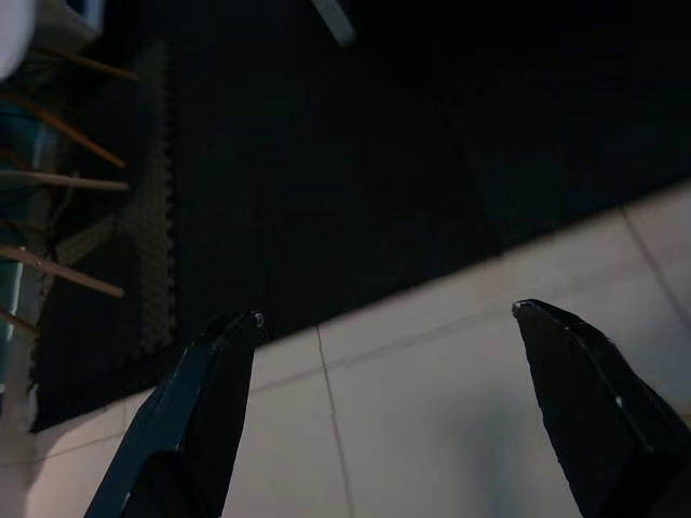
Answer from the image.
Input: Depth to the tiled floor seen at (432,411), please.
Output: 0.786 m.
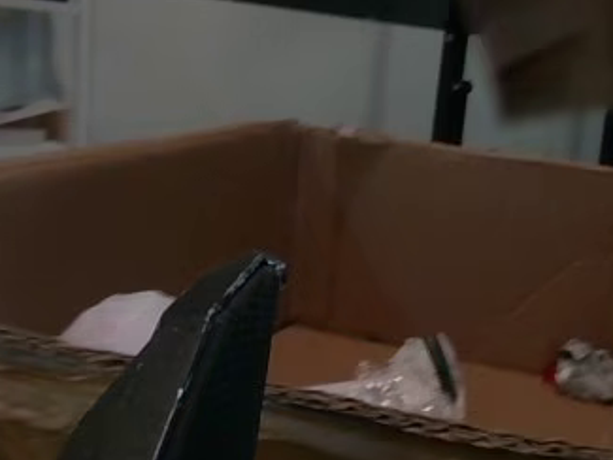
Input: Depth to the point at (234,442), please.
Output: 0.090 m.
